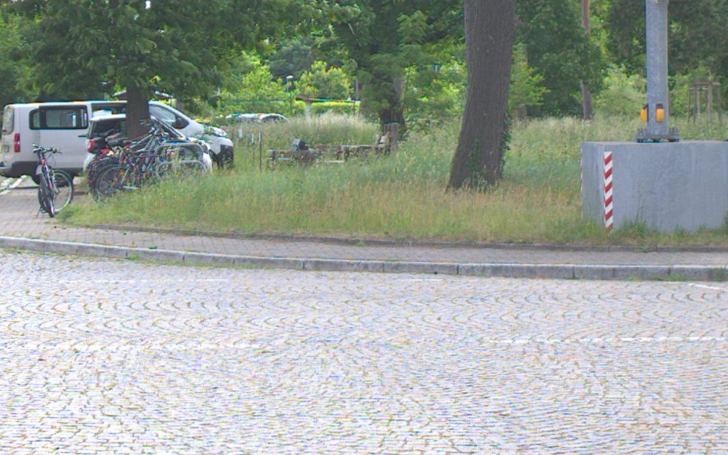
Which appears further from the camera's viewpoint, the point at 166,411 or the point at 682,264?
the point at 682,264

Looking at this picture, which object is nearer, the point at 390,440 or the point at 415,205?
the point at 390,440

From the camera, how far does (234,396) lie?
13171 millimetres

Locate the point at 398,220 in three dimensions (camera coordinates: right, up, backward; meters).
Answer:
(0.38, 0.08, -27.89)

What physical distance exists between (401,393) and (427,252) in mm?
12658

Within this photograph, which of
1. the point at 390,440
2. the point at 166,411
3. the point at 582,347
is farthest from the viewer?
the point at 582,347

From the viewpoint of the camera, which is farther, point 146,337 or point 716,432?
point 146,337

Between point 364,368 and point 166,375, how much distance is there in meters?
1.24

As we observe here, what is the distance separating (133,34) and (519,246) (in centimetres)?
2037

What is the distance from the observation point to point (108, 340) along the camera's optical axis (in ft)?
54.1

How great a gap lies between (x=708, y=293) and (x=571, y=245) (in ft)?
18.2

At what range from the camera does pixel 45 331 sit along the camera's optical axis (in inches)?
673

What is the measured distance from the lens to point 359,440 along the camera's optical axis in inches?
454

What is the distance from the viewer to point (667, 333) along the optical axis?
16923mm

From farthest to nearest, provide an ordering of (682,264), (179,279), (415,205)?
1. (415,205)
2. (682,264)
3. (179,279)

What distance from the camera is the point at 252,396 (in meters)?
13.3

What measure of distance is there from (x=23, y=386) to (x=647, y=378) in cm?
353

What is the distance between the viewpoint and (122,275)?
76.3ft

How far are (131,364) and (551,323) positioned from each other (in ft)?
12.2

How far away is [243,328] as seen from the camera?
1713cm

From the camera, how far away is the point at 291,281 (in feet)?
73.7

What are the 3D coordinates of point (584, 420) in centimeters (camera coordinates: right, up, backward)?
(109, -95, -1242)

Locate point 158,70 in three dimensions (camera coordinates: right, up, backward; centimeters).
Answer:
(-378, 286, -4532)
